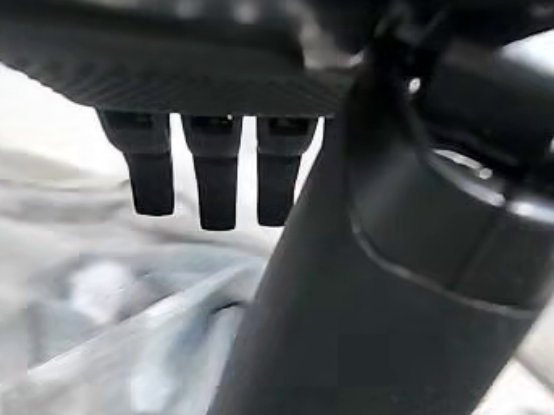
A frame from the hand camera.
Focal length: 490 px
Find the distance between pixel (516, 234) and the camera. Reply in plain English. Seen from the camera, pixel (516, 234) lies at a depth of 5 centimeters.
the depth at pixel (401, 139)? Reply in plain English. Measured from the camera, pixel (401, 139) is 6 centimeters away.
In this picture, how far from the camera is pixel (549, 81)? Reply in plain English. The camera sees pixel (549, 81) at a depth of 5 centimeters.
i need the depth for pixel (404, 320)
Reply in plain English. The scene depth at pixel (404, 320) is 6 centimeters.
